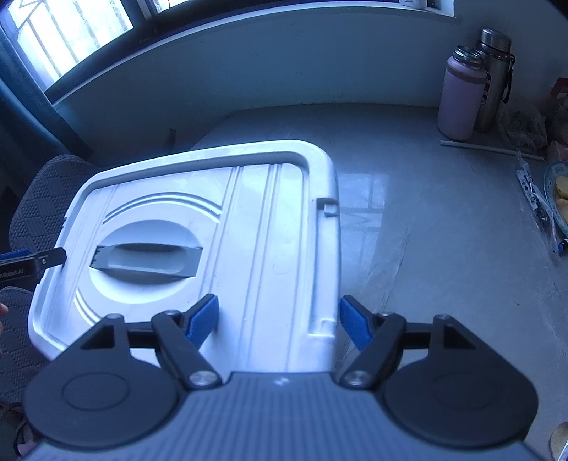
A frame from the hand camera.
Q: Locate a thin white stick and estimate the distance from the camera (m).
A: (489, 149), 0.409 m
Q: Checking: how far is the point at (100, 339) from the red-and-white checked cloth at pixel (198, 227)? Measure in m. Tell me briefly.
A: I can't spot any red-and-white checked cloth.
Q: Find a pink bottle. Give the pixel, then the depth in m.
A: (459, 95), 0.361 m
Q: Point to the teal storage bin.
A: I can't answer that: there isn't a teal storage bin in the photo.
